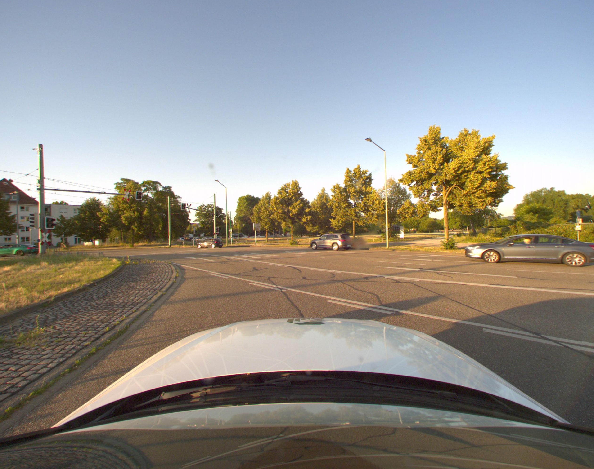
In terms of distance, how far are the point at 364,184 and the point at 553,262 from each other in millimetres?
18210

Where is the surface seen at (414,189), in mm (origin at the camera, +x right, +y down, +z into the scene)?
(10153, -3859, 19503)

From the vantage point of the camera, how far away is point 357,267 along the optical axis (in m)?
10.2

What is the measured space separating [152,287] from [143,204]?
40.7 metres

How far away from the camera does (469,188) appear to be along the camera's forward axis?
15.7m

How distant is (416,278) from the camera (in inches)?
304

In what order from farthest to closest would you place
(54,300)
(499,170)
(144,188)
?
1. (144,188)
2. (499,170)
3. (54,300)

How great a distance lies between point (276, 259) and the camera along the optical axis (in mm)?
14499

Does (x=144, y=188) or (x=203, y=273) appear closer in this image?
(x=203, y=273)

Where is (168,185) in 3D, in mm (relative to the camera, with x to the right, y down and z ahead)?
(-28509, -10677, 51637)

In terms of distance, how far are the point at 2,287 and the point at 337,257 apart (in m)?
13.9

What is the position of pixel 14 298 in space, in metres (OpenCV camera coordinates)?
(-6.16, 1.37, 5.21)

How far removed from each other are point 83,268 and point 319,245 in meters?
17.4

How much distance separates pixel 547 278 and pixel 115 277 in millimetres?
14629

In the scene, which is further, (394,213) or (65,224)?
(65,224)

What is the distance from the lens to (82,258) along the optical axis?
14.4 meters

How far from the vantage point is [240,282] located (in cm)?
747

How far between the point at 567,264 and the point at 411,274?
8.69m

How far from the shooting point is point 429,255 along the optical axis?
15.8m

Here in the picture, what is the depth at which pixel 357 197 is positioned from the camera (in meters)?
25.0

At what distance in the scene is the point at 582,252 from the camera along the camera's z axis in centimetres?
961

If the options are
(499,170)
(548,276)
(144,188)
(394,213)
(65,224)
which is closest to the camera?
(548,276)
